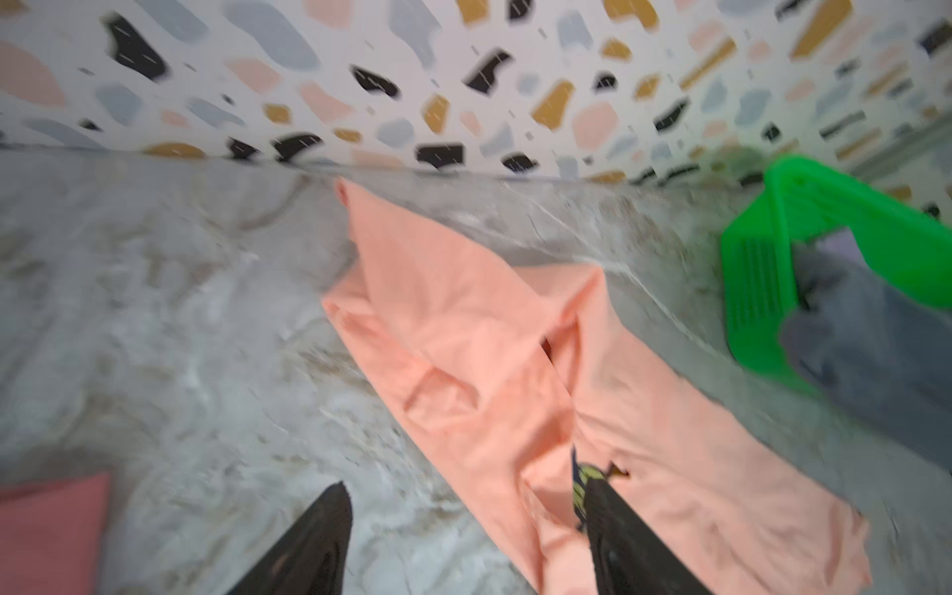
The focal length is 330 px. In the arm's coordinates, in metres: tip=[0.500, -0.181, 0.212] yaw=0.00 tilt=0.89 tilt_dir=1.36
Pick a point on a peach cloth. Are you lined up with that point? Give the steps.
Peach cloth: pixel (444, 319)
Going straight down, the gripper lands at: (405, 477)
Error right in the picture ≈ 0.018 m
Error up in the picture ≈ 0.108 m
Picture right, in the arm's axes = (cos(yaw), sin(yaw)) = (cos(0.00), sin(0.00)) = (1.000, 0.000)
Picture up, in the arm's axes = (-sin(yaw), cos(yaw)) = (0.000, 1.000)
Move = error right × picture right + error up × picture up = 0.018 × (1.000, 0.000) + 0.108 × (0.000, 1.000) = (0.018, 0.108) m
Target = tip + move = (0.500, -0.181) + (0.018, 0.108) = (0.518, -0.073) m
Distance to move = √(0.018² + 0.108²) = 0.109 m
Lined up (within 0.02 m)? 0.109 ≥ 0.02, so no
